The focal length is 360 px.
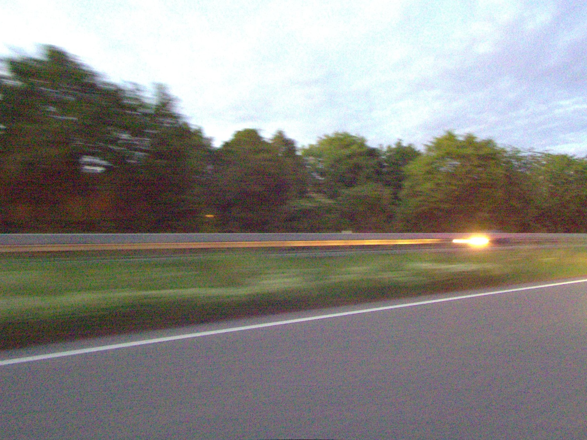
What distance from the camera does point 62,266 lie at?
606cm

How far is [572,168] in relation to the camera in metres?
40.2

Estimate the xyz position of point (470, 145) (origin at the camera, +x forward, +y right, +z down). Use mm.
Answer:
(30565, 15223, -6169)

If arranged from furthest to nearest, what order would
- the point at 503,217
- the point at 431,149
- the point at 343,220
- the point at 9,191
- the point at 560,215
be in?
the point at 560,215 > the point at 503,217 > the point at 431,149 > the point at 343,220 > the point at 9,191

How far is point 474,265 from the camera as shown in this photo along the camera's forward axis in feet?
27.8

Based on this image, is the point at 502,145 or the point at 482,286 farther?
the point at 502,145

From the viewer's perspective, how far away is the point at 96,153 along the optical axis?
1709cm

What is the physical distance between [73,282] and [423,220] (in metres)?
29.9

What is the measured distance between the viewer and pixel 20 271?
5.52 metres

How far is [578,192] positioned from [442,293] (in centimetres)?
4270

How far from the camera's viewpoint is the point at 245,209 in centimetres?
2194

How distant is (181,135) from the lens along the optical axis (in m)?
20.6

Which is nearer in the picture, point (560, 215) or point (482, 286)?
point (482, 286)

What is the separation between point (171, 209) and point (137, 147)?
3.76 meters

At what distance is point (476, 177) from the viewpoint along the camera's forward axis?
34.5 metres

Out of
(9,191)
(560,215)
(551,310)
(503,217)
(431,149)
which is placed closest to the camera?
(551,310)

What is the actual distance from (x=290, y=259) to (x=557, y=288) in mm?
6310

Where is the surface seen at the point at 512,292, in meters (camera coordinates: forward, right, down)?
(7.69, 4.75, 1.51)

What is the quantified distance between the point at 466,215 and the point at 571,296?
2857 centimetres

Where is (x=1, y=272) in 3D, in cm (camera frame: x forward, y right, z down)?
(573, -452, 79)

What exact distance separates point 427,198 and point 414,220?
2184 millimetres

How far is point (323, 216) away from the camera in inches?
1044

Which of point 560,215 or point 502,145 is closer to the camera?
point 502,145
